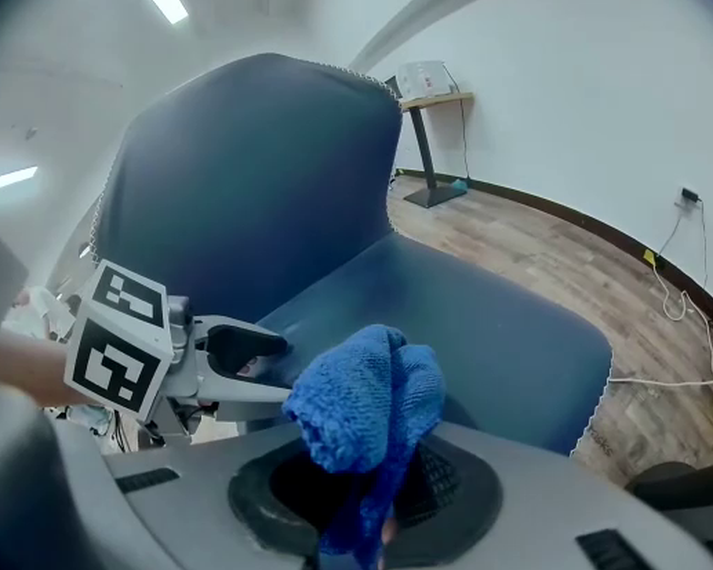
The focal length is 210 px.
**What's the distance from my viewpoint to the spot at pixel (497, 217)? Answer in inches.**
43.8 in

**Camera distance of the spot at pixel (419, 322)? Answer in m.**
0.226 m

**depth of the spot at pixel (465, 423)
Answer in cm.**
13.3 cm

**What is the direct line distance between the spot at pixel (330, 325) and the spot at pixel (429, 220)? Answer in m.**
1.306 m

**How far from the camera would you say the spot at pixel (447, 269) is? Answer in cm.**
27.7 cm

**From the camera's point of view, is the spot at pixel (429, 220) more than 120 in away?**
no

